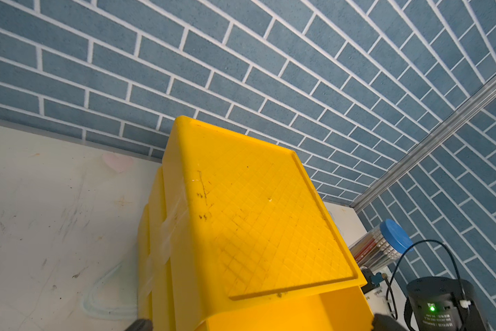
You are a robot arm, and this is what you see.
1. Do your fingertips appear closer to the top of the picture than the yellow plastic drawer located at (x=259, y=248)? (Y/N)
N
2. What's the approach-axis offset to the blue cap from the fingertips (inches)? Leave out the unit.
11.0
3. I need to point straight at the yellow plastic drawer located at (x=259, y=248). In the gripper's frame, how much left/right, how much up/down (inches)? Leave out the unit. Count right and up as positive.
-0.1, -1.9
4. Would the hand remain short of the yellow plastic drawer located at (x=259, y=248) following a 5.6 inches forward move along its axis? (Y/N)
N
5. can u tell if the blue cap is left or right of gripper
right
